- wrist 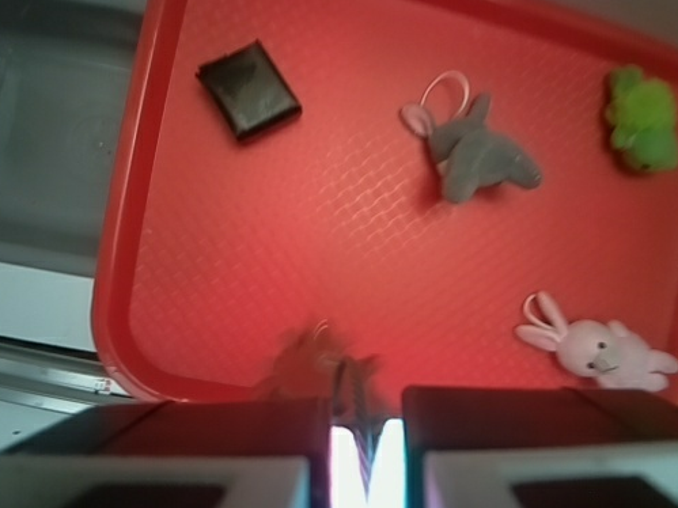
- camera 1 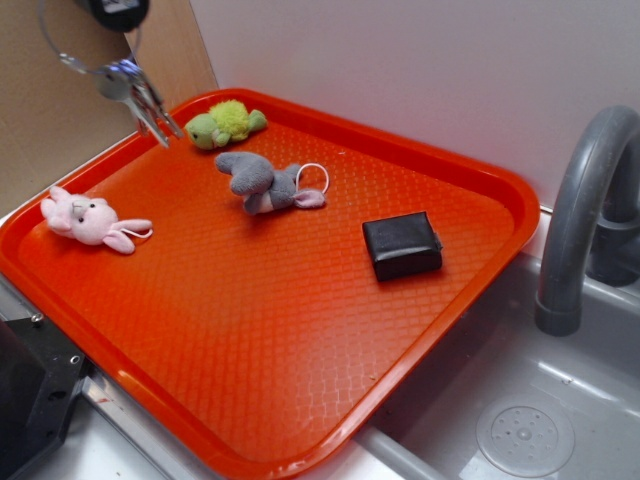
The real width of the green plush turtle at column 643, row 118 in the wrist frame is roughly 4.8 cm.
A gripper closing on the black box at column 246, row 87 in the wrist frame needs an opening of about 4.1 cm.
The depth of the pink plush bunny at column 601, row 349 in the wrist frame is 29.0 cm.
